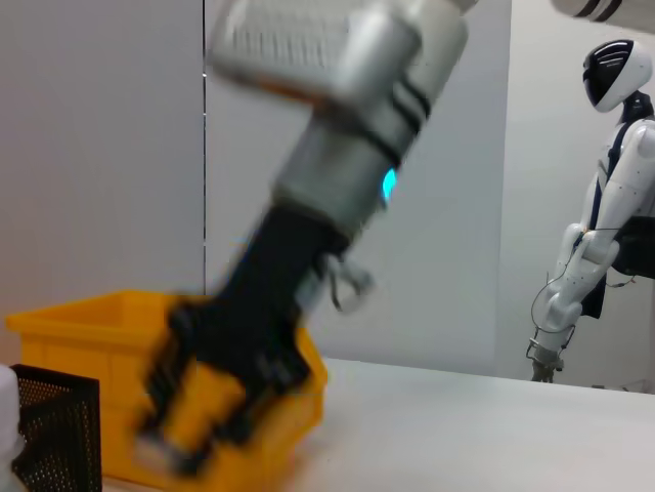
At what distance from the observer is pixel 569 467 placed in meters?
0.53

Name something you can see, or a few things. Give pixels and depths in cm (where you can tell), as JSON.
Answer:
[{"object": "mesh pen holder", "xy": [56, 432]}, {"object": "yellow trash can", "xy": [83, 328], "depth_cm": 46.0}]

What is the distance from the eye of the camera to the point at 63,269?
62.5cm

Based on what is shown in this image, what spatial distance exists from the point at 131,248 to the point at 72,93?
0.617ft

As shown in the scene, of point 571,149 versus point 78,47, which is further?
point 571,149

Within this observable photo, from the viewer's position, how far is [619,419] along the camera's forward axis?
25.20 inches

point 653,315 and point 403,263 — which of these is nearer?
point 403,263

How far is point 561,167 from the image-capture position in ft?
6.82

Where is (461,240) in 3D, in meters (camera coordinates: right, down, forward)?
(0.179, -0.011, 0.795)

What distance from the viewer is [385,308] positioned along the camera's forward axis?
828mm

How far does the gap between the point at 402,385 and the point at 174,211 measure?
0.36 meters

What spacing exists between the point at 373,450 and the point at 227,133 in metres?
0.49

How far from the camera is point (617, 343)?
7.053 feet

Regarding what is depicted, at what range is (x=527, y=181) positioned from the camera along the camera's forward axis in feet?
6.92

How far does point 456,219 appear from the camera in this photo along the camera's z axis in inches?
31.27

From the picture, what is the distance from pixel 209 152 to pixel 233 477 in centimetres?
53.9

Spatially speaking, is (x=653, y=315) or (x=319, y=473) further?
(x=653, y=315)

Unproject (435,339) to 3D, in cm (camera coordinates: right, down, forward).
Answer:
(14.9, 11.8, 81.2)
